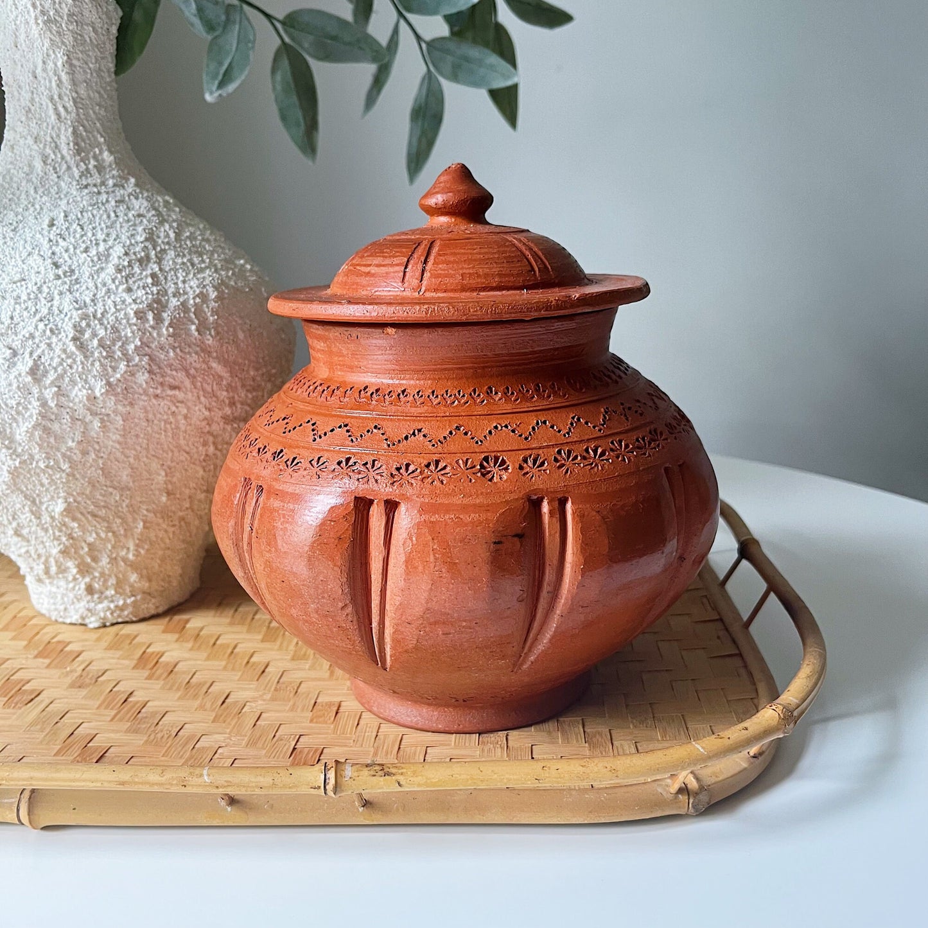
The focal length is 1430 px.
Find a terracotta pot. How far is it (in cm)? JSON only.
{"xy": [463, 475], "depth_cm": 53.7}
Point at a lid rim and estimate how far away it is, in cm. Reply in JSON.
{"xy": [454, 302], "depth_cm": 53.7}
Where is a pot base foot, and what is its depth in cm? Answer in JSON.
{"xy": [466, 712], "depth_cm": 60.6}
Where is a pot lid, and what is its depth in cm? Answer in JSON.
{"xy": [458, 270], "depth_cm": 55.9}
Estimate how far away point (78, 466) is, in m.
0.67
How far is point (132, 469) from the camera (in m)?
0.69
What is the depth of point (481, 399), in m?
0.55
